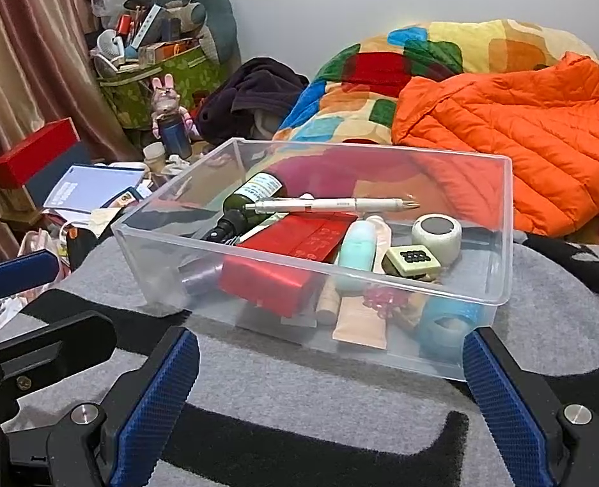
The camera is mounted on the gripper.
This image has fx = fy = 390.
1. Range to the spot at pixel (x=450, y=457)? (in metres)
~0.169 metres
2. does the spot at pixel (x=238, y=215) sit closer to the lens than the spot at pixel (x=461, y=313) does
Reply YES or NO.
NO
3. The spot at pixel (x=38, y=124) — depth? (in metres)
~1.515 metres
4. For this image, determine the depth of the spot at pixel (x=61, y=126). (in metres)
~1.038 metres
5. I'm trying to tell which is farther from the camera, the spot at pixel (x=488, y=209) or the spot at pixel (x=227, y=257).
the spot at pixel (x=488, y=209)
